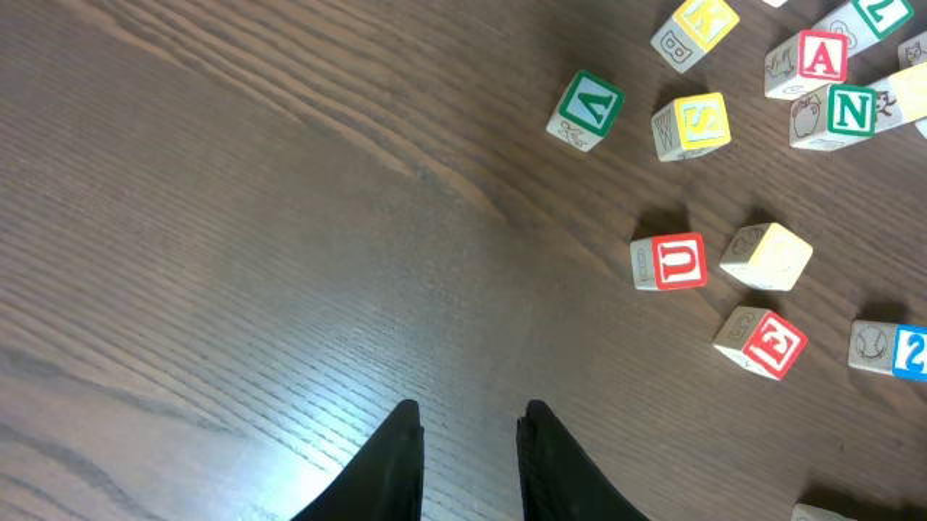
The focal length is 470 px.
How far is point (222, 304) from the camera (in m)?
0.28
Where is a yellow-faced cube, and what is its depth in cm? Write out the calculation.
Pixel: (768, 255)
Opposite edges: (748, 286), (785, 228)
Apparent size = √((785 - 748)² + (286 - 228)²) = 69 px
Real size ≈ 4.0 cm
Depth = focal length · real size / apparent size = 470 · 4.0 / 69 = 27.2 cm
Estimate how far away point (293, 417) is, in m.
0.28
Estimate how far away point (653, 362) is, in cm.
29.1
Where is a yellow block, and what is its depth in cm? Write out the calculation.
Pixel: (700, 110)
Opposite edges: (697, 96), (707, 146)
Apparent size = √((707 - 697)² + (146 - 96)²) = 51 px
Real size ≈ 2.9 cm
Depth = focal length · real size / apparent size = 470 · 2.9 / 51 = 26.7 cm
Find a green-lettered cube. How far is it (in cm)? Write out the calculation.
Pixel: (590, 103)
Opposite edges: (561, 98), (610, 125)
Apparent size = √((610 - 561)² + (125 - 98)²) = 56 px
Real size ≈ 3.2 cm
Depth = focal length · real size / apparent size = 470 · 3.2 / 56 = 26.9 cm
